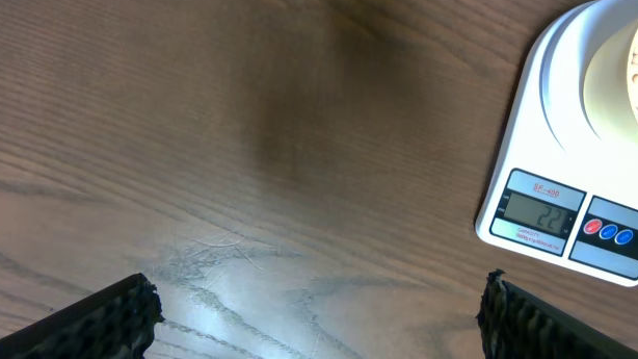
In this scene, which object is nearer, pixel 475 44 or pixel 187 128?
pixel 187 128

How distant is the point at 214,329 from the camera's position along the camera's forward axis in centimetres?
25.4

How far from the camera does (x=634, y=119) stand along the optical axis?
210mm

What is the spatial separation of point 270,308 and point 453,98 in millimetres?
223

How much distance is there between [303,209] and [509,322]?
18.8 centimetres

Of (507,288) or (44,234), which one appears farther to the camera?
(44,234)

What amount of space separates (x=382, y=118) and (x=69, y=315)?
23.9 cm

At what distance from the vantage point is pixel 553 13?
28.8 centimetres

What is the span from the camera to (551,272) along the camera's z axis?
283mm

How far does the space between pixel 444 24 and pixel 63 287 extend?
35.6cm

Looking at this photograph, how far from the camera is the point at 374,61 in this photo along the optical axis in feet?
0.886

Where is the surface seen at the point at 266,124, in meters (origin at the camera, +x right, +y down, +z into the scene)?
(-0.040, -0.042, 0.260)

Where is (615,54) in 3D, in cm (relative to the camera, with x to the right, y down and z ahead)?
(19.7, -8.3, 22.1)

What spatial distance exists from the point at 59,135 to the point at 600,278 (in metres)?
0.435

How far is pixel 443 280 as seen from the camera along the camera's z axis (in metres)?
0.273

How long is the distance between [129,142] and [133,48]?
7.0 centimetres

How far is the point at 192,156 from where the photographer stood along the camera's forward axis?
25.4 centimetres

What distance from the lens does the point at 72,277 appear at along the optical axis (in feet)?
0.799

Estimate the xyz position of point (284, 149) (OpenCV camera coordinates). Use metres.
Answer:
(-0.027, -0.023, 0.261)

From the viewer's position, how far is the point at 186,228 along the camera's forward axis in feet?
0.829

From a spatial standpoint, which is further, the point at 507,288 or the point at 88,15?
the point at 88,15
